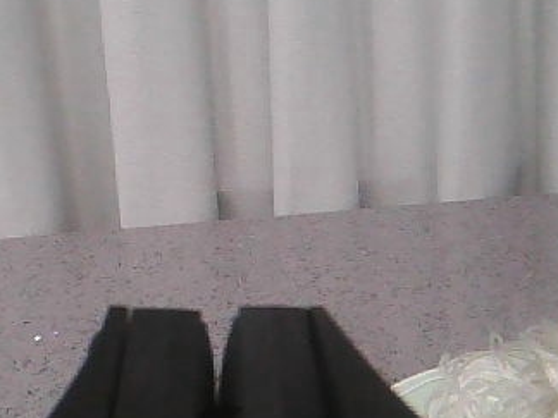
<question>What's the range from the camera to pixel (205,190)?</question>
<answer>72.1 cm.</answer>
<question>distance from pixel (155,241) to pixel (205,190)?</question>
<answer>6.9 cm.</answer>
<question>Could you tell me how far apart pixel (255,313) and pixel (491,133) really are?</question>
<answer>63.9 cm.</answer>
<question>How far is pixel (255,313) from where the picture was taken?</question>
<answer>11.4 cm.</answer>
<question>If I'm looking through this camera, how far away is pixel (434,300)?</question>
<answer>56.0 cm.</answer>
<question>Does pixel (310,164) sit beyond the 40 cm mark from the camera? Write 1 for yes and 0 for no.</question>
<answer>1</answer>
<question>please estimate depth for pixel (99,179)</question>
<answer>73.7 cm.</answer>
<question>How far does pixel (491,133) lie from the point of view of this shot?</question>
<answer>72.2 cm.</answer>
